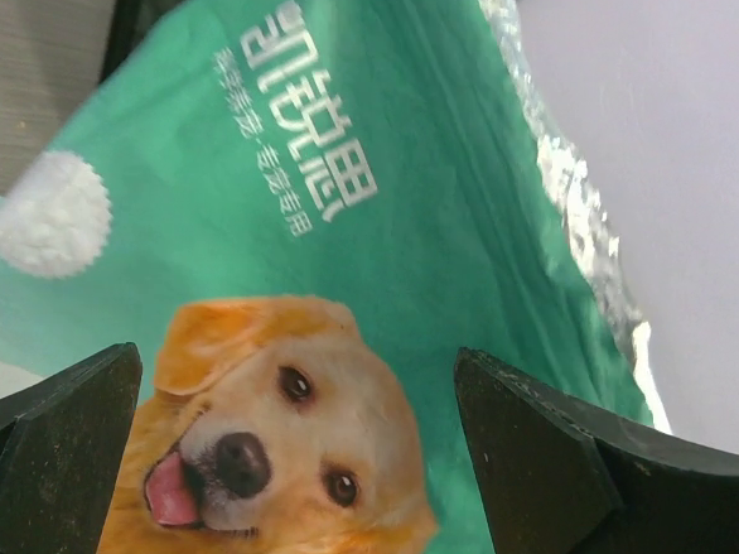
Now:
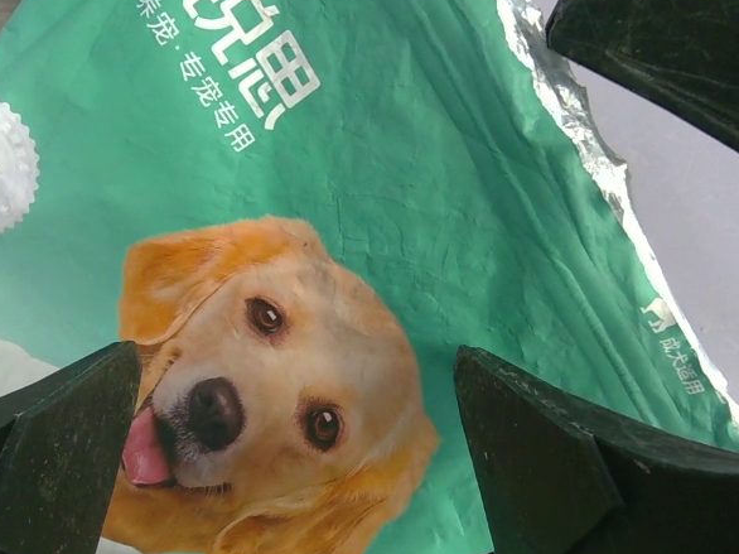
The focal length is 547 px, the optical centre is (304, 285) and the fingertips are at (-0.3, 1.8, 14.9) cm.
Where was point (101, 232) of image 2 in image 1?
[155, 290]
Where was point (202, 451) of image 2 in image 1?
[230, 497]
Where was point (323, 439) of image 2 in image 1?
[343, 498]
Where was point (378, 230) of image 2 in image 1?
[409, 327]
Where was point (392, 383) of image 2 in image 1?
[402, 468]
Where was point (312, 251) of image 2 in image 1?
[347, 334]
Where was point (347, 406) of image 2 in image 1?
[363, 476]
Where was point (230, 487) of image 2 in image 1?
[257, 532]
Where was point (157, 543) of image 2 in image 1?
out of view
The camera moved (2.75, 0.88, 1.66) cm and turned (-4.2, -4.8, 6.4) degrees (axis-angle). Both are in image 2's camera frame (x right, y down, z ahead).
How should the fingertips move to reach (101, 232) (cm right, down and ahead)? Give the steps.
Match in image 1: (155, 290)
Lens distortion: small
With the camera's turn undone = (155, 290) rotated by (4.2, 4.8, -6.4) degrees = (202, 264)
Parallax in x = 202 − 101 = 101 px
Pixels from centre = 202 − 304 = -102 px
Depth = (focal length × move right − pixels from centre × move ahead) ÷ parallax = (547 × 2.75 − (-102) × 1.66) ÷ 101 = (1504.25 − (-169.32)) ÷ 101 = 1673.57 ÷ 101 = 16.6 cm
Right of the camera = (x − centre x) × depth ÷ focal length = (101 − 304) × 16.6 ÷ 547 = -6.2 cm
Down from the camera = (y − centre y) × depth ÷ focal length = (232 − 285) × 16.6 ÷ 547 = -1.6 cm
From the fingertips = (right, down, depth) − fingertips = (-6.2, -1.6, 16.6) − (-0.3, 1.8, 14.9) = (-5.9, -3.4, 1.7) cm
Between the fingers? no
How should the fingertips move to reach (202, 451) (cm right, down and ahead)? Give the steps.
Match in image 1: (230, 497)
Lens distortion: small
With the camera's turn undone = (230, 497) rotated by (4.2, 4.8, -6.4) degrees = (299, 455)
Parallax in x = 299 − 202 = 97 px
Pixels from centre = 299 − 304 = -5 px
Depth = (focal length × move right − pixels from centre × move ahead) ÷ parallax = (547 × 2.75 − (-5) × 1.66) ÷ 97 = (1504.25 − (-8.3)) ÷ 97 = 1512.55 ÷ 97 = 15.6 cm
Right of the camera = (x − centre x) × depth ÷ focal length = (202 − 304) × 15.6 ÷ 547 = -2.9 cm
Down from the camera = (y − centre y) × depth ÷ focal length = (451 − 285) × 15.6 ÷ 547 = 4.7 cm
From the fingertips = (right, down, depth) − fingertips = (-2.9, 4.7, 15.6) − (-0.3, 1.8, 14.9) = (-2.6, 2.9, 0.7) cm
Between the fingers? no
